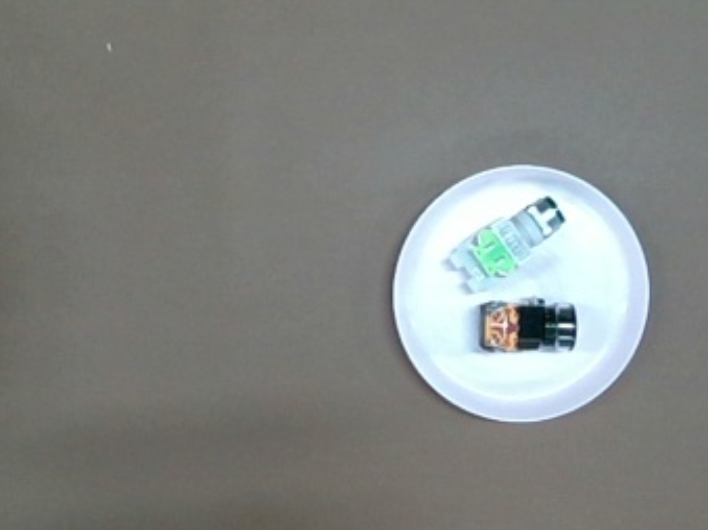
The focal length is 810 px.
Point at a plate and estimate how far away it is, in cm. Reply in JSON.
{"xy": [590, 266], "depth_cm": 59.4}
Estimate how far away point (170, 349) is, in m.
0.596
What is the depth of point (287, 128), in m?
0.586
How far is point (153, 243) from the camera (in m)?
0.590
